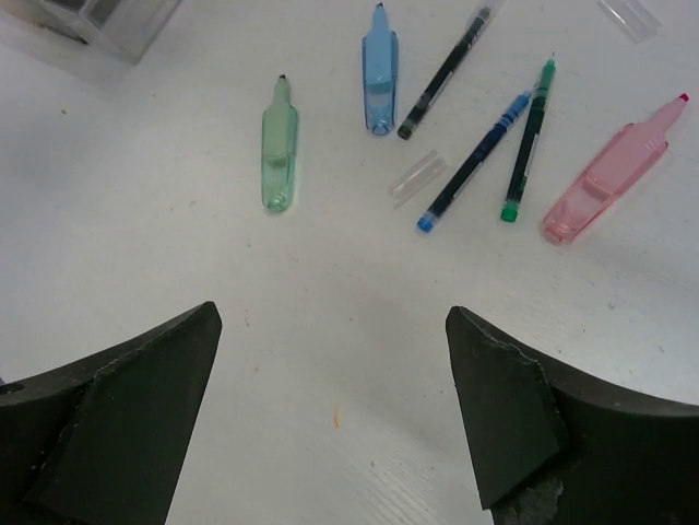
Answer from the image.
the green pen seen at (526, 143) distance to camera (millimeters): 268
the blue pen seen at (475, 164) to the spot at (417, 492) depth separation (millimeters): 38
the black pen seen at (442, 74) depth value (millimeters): 301
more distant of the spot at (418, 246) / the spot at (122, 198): spot at (122, 198)
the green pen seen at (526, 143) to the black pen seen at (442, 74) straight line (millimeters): 81
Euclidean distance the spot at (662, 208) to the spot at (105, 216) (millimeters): 405
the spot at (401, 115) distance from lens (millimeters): 307
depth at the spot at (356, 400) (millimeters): 261
